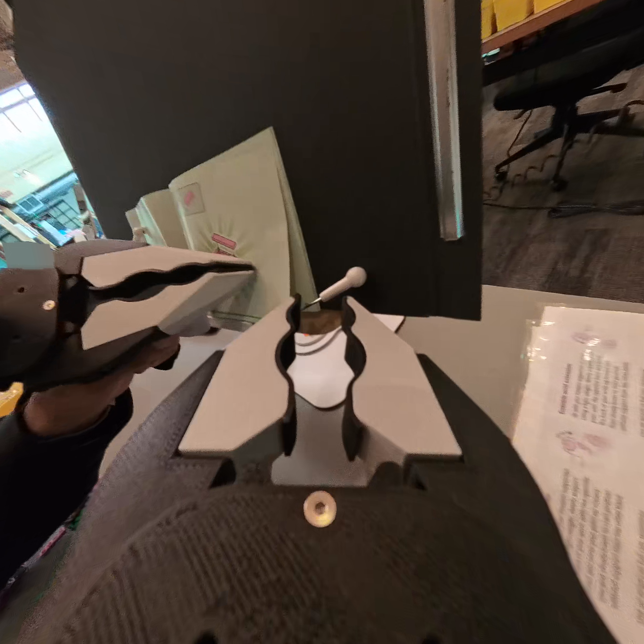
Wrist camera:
If I'm looking through this camera, how far away is the spot at pixel (588, 563)?
A: 6.2 centimetres B: 14.7 centimetres C: 9.5 centimetres
B: 14.7 centimetres

If I'm looking through this camera, how far away is the black panel at (244, 87)?
A: 13.1 centimetres B: 24.3 centimetres C: 45.1 centimetres D: 83.6 centimetres
A: 13.1 centimetres

If I'm looking through this camera, how far away is the booklet at (237, 195)?
A: 16.5 centimetres B: 65.1 centimetres C: 32.8 centimetres
A: 16.5 centimetres

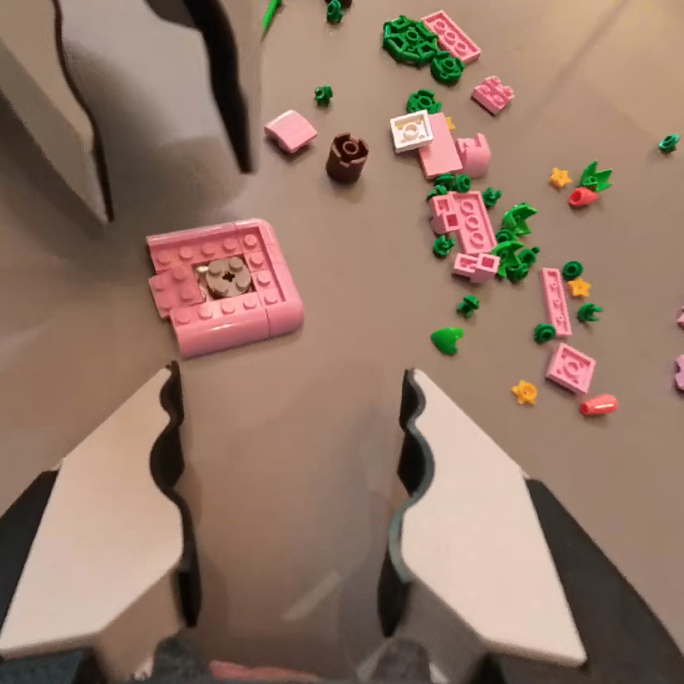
If I'm looking through this camera, how far away is the spot at pixel (93, 664)?
A: 5.1 centimetres B: 3.0 centimetres
A: 5.1 centimetres

If I'm looking through this camera, how far away is the spot at pixel (256, 475)?
A: 131.7 centimetres B: 14.2 centimetres C: 29.9 centimetres D: 62.7 centimetres
B: 14.2 centimetres

If I'm looking through this camera, how far away is the spot at pixel (423, 591)?
A: 12.2 centimetres B: 6.5 centimetres
B: 6.5 centimetres

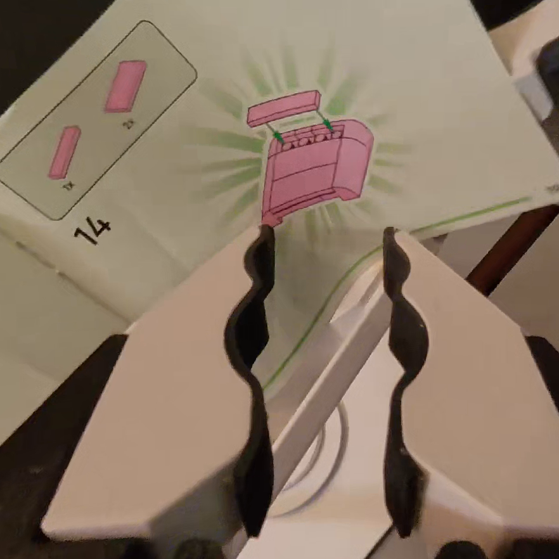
If I'm looking through this camera, how far away is the spot at pixel (333, 351)?
A: 35.1 centimetres B: 16.0 centimetres
B: 16.0 centimetres

If I'm looking through this camera, how far away is the spot at pixel (342, 303)?
A: 7.5 centimetres B: 11.1 centimetres C: 16.4 centimetres D: 24.1 centimetres
C: 16.4 centimetres

If I'm looking through this camera, how far away is the spot at pixel (272, 518)?
A: 55.3 centimetres B: 29.0 centimetres C: 15.2 centimetres D: 105.3 centimetres
B: 29.0 centimetres

